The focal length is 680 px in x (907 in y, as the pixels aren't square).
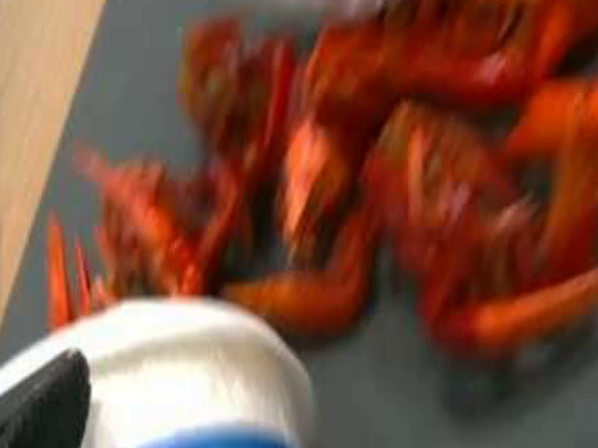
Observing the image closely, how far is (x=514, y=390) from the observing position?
0.165 metres

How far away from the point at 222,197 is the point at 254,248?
0.018 metres

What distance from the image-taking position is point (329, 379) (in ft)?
0.674

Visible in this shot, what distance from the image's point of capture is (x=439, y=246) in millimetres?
164

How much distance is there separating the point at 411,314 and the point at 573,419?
5.4cm

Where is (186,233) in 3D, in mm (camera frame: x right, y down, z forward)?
(-39, 3, 236)

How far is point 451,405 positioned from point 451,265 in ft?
0.103

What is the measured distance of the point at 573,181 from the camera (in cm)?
14.8

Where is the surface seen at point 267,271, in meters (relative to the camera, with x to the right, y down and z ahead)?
(-0.011, 0.013, 0.233)

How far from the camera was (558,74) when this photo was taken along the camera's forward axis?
18.1 centimetres

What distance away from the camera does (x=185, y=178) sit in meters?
0.301

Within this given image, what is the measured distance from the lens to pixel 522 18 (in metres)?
0.175

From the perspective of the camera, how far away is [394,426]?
0.185m

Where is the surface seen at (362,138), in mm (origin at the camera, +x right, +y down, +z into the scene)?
(19, -19, 207)

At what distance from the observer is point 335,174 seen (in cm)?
20.5
